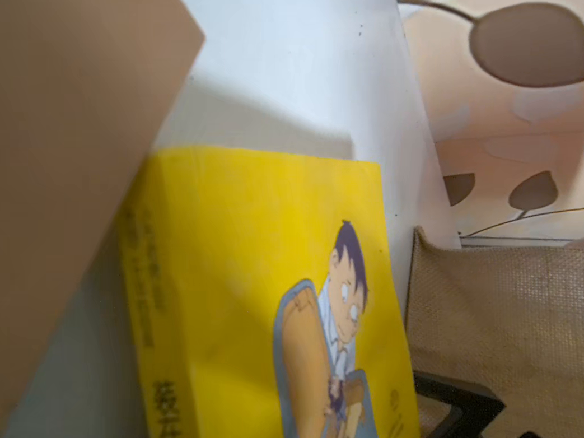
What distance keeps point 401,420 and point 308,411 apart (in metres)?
0.096

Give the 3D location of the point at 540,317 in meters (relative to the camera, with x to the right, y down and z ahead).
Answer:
(0.182, 0.069, 0.291)

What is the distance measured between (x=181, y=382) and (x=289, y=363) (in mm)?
37

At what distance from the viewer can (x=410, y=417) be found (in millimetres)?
191

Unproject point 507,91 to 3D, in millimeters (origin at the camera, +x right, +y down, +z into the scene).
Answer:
(197, -110, 378)

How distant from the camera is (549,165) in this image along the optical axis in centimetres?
46.5

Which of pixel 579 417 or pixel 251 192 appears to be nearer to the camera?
pixel 251 192

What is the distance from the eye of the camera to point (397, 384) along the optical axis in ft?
0.585

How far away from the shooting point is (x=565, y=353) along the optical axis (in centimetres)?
28.0

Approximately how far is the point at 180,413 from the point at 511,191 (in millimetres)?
558

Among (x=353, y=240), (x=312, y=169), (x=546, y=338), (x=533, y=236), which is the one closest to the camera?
(x=312, y=169)

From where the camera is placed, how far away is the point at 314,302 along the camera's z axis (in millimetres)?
114

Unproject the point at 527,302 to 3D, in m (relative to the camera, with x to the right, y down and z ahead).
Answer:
(0.175, 0.060, 0.296)

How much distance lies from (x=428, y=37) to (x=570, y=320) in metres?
0.233

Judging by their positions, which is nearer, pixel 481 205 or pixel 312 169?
pixel 312 169

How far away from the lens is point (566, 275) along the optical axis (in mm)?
286

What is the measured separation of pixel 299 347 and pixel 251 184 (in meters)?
0.045

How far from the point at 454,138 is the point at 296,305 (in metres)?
0.403

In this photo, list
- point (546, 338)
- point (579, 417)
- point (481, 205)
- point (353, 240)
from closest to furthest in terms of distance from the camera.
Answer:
point (353, 240) → point (579, 417) → point (546, 338) → point (481, 205)

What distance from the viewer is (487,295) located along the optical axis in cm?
30.7

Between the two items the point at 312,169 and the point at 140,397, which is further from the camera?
the point at 312,169

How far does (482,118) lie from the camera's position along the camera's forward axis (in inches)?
16.40

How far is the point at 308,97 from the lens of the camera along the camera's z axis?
0.506ft
